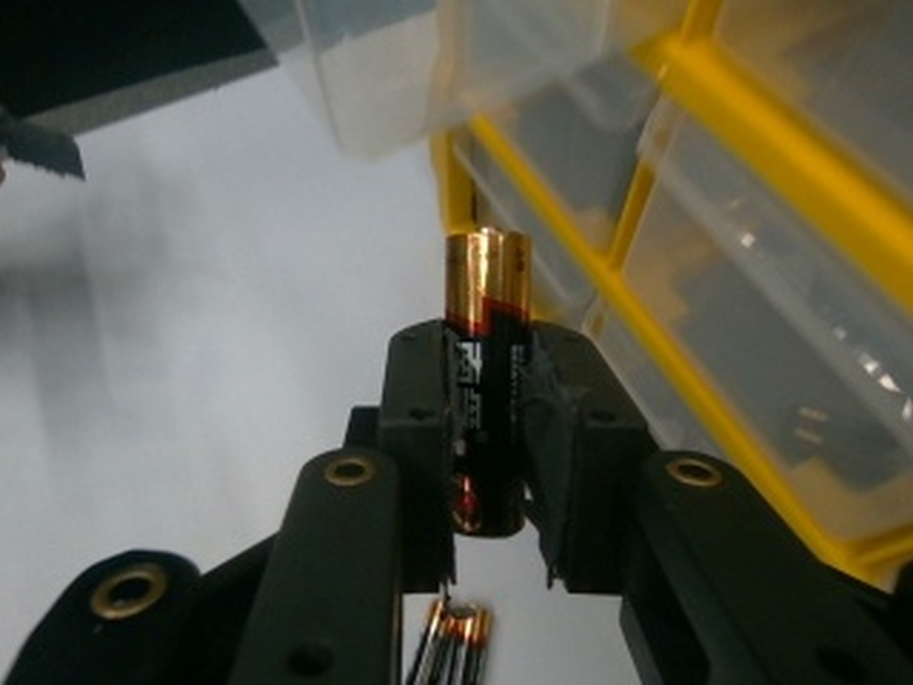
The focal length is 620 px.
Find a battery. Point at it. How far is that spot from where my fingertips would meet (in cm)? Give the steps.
Where the fingertips would meet: at (473, 378), depth ~ 11.2 cm
Battery: at (489, 249), depth ~ 8.5 cm
Ahead = object depth - fingertip depth = 8.5 - 11.2 = -2.7 cm
Right of the fingertips ~ 0.0 cm
Down from the fingertips ~ -1.9 cm
Total distance = sqrt(ahead**2 + right**2 + down**2) = sqrt((-2.7)**2 + 0.0**2 + (-1.9)**2) = 3.3 cm
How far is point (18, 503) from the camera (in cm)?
33.5
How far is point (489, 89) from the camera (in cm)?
14.1
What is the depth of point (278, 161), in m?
0.451
